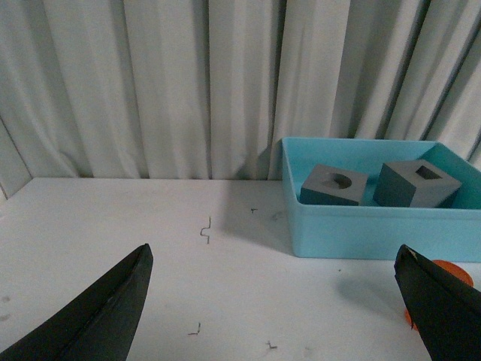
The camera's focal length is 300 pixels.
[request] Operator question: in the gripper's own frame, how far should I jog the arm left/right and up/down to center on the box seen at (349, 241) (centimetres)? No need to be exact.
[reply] 15 centimeters to the right, then 22 centimeters down.
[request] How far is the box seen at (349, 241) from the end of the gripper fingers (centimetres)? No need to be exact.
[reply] 37 centimeters.
